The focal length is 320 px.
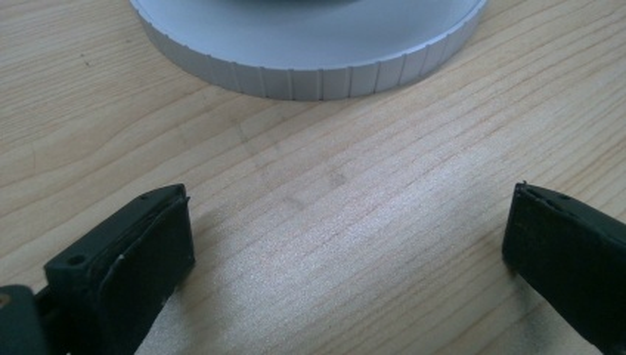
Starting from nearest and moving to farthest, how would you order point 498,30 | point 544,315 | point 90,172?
point 544,315 → point 90,172 → point 498,30

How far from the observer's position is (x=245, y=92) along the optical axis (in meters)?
0.123

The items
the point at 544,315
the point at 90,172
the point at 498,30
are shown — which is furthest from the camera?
the point at 498,30

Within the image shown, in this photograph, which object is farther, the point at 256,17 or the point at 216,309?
the point at 256,17

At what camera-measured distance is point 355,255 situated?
0.314 feet

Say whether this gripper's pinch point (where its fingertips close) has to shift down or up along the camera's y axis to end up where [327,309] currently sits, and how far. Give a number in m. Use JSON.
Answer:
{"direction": "down", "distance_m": 0.030}

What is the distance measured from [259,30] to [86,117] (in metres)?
0.073

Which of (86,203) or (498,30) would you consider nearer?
(86,203)

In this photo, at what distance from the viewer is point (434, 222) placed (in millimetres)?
100

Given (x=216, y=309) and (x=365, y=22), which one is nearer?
(x=216, y=309)

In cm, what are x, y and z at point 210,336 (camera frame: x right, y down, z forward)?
(-2.8, 4.3, 8.7)

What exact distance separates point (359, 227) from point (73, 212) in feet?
0.304

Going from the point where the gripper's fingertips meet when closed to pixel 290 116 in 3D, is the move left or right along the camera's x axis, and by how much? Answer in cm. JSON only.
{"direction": "left", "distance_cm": 1.9}

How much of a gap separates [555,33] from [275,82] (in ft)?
0.411

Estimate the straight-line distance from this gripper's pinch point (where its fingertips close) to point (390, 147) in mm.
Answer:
24

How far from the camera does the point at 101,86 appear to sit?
0.127 m

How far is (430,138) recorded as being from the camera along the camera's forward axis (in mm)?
114

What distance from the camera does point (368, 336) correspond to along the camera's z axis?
8.6cm

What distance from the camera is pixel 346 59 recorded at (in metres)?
0.112

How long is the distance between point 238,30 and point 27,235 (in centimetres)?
9.9

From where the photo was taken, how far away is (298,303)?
9.0 centimetres

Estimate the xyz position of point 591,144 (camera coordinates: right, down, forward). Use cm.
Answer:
(9.9, -1.2, 11.2)

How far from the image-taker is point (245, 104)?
0.401 ft

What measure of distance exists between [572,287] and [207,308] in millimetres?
88

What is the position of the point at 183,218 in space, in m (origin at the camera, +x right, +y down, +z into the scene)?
(-0.031, 0.010, 0.078)

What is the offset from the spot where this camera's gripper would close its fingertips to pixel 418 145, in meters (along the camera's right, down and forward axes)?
(0.027, -0.018, 0.000)
